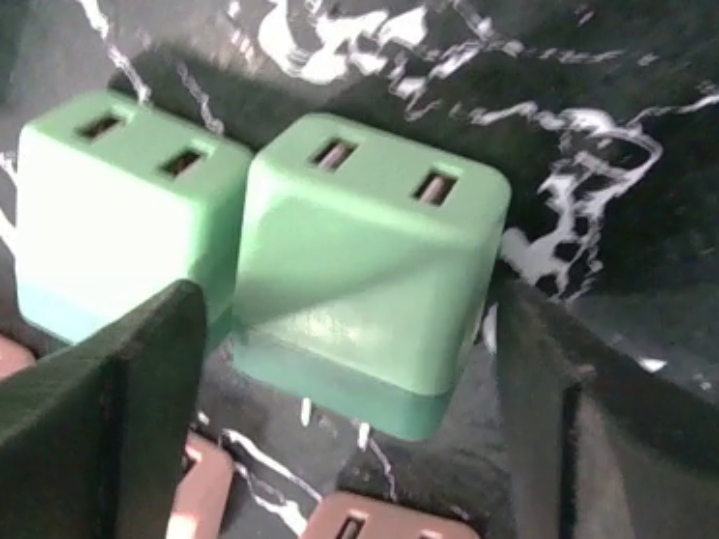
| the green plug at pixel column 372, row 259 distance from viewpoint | 13.2 cm. |
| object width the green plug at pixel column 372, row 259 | 4.1 cm. |
